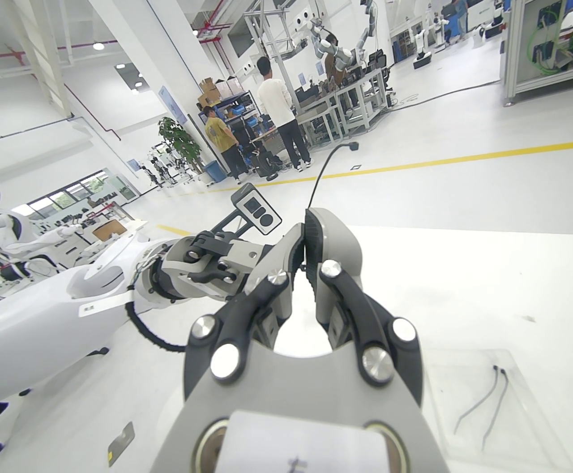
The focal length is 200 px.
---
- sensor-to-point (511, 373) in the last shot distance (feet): 0.8
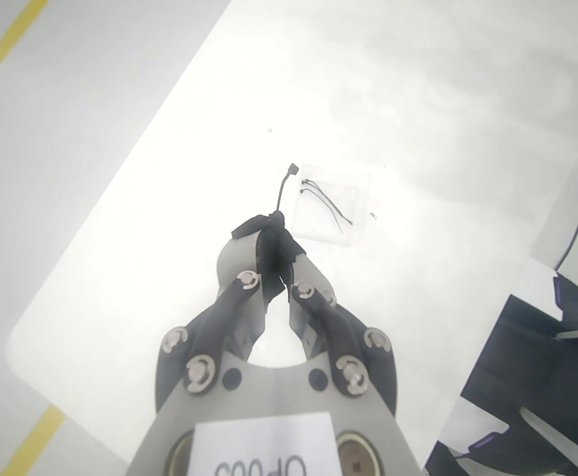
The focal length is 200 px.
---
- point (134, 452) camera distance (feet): 0.9
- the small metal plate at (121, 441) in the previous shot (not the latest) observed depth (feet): 3.6
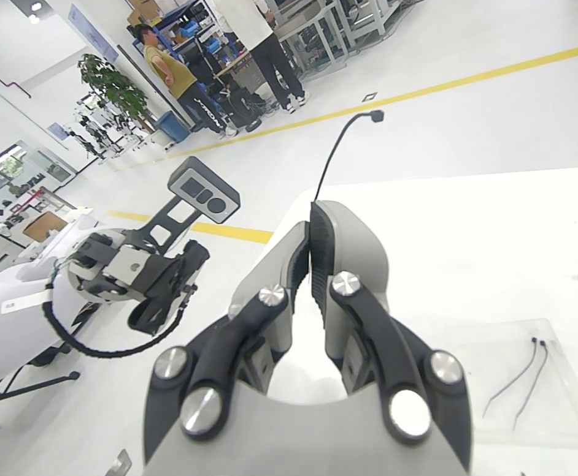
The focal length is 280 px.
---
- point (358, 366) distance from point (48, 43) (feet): 26.6
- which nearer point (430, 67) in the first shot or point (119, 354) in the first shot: point (119, 354) in the first shot
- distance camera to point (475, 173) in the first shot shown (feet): 5.2
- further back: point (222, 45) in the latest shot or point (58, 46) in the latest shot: point (58, 46) in the latest shot
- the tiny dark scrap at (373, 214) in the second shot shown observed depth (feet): 1.0
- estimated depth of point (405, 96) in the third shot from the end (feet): 13.8
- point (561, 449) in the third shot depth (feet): 0.7
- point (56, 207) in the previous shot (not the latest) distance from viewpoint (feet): 1.6
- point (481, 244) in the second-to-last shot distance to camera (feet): 0.9
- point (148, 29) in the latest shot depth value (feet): 13.2
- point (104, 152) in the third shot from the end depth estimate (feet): 18.4
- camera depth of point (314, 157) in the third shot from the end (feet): 12.3
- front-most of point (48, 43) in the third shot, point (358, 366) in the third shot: point (358, 366) in the third shot
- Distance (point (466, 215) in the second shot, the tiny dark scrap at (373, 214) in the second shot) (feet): 0.4
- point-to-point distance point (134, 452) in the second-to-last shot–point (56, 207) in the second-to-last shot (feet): 1.7
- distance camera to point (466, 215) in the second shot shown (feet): 1.0
